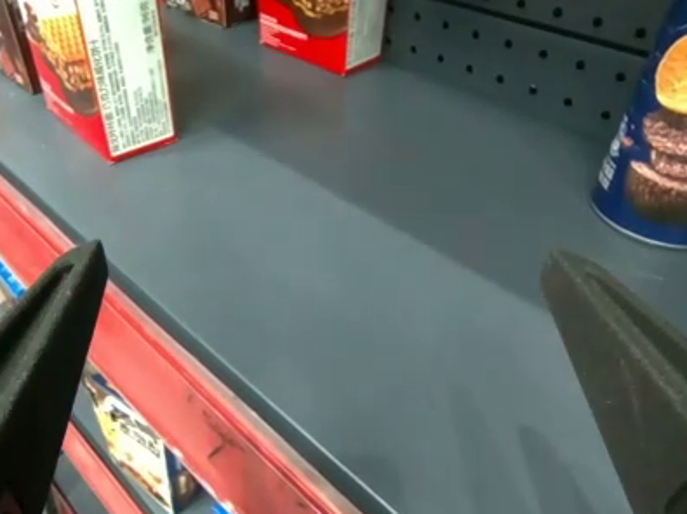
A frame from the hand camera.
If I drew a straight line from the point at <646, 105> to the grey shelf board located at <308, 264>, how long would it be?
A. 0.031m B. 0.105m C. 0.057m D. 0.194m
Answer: D
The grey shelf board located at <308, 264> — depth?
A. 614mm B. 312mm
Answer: B
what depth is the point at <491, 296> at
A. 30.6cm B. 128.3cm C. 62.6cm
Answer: A
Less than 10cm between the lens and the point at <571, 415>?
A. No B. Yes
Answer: A
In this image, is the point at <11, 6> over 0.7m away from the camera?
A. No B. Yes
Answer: A
